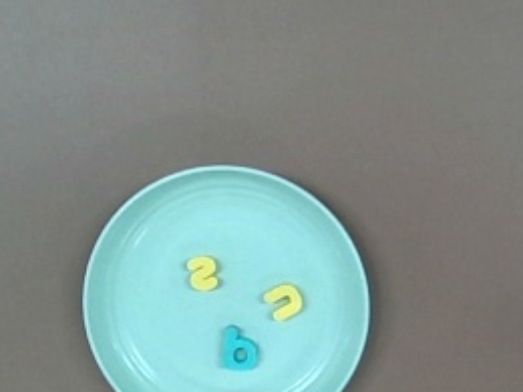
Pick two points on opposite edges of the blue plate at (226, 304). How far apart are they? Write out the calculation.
Actual size: about 19.9 cm
Edge pixels: (83, 305), (369, 305)
Apparent size = 369 - 83 = 286 px
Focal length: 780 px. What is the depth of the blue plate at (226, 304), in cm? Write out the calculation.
Depth = focal length * actual size / apparent size = 780 * 19.9 / 286 = 54.3 cm
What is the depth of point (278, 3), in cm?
52.0
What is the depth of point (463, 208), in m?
0.55
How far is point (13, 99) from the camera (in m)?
0.54
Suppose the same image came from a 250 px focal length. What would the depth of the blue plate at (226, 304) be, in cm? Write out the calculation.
Depth = focal length * actual size / apparent size = 250 * 19.9 / 286 = 17.4 cm
